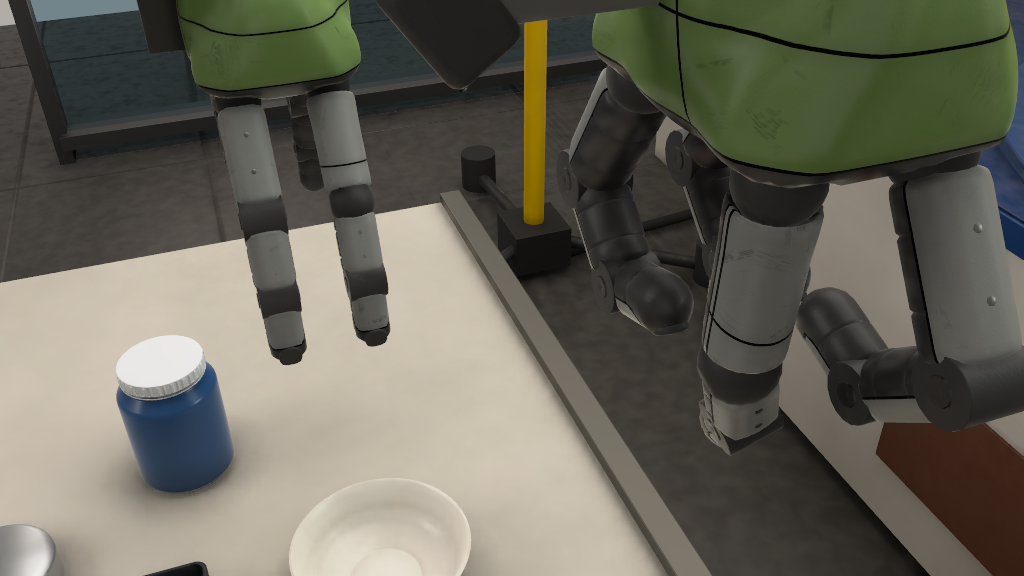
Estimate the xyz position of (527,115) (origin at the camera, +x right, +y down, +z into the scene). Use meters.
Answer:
(0.040, -0.440, 2.392)

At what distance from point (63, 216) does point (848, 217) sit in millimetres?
2345

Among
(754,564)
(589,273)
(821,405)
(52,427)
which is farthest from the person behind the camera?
(589,273)

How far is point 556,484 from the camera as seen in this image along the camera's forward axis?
898 millimetres

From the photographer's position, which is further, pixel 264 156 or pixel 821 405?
pixel 821 405

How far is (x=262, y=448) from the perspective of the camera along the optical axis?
94.4 centimetres

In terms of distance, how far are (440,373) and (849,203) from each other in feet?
3.229

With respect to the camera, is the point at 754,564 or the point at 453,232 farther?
the point at 754,564

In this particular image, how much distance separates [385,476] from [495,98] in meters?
2.875

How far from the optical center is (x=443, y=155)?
3231mm

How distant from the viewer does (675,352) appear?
2.315 metres

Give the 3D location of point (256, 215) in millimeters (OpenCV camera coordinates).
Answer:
(-102, -29, 374)

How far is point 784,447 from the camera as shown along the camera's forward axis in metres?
2.037

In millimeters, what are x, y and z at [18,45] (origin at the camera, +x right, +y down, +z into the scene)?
(-2209, -1086, 4194)

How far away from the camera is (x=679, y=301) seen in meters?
0.244

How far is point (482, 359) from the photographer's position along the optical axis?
105.8cm

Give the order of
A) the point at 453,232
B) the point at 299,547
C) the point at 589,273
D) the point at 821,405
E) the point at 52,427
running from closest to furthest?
the point at 299,547 < the point at 52,427 < the point at 453,232 < the point at 821,405 < the point at 589,273

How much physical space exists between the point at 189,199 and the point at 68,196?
400mm

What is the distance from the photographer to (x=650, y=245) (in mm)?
2729

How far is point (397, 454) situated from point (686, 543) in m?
0.296

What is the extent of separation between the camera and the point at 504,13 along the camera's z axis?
0.571ft

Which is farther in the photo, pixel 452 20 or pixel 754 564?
pixel 754 564

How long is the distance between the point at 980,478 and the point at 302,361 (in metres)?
1.114
